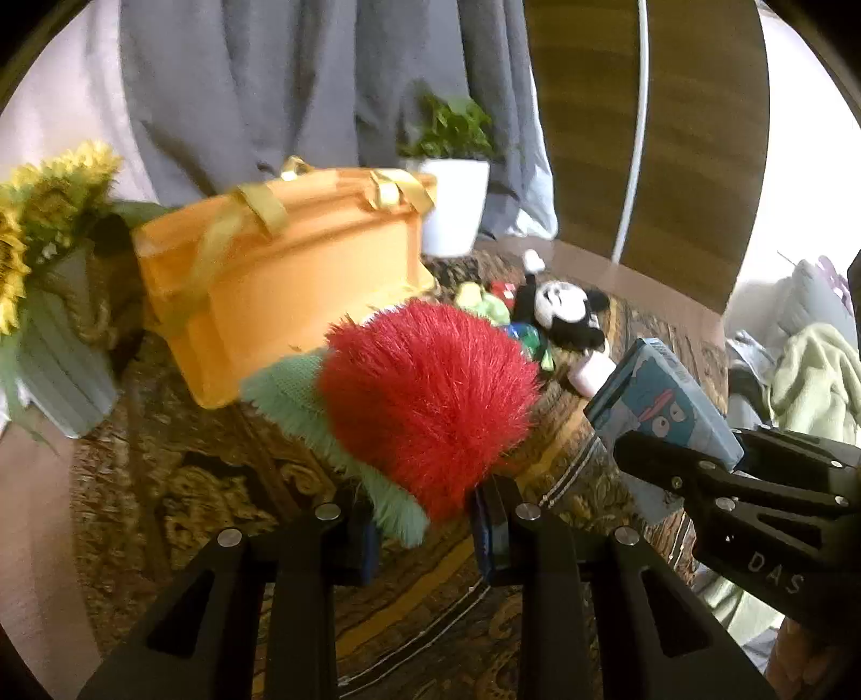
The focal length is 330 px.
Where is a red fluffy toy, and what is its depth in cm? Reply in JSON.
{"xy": [431, 398], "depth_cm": 8.4}
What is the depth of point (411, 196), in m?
0.284
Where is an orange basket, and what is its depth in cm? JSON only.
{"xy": [291, 291], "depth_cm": 25.3}
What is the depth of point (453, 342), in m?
0.094
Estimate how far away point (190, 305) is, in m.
0.178
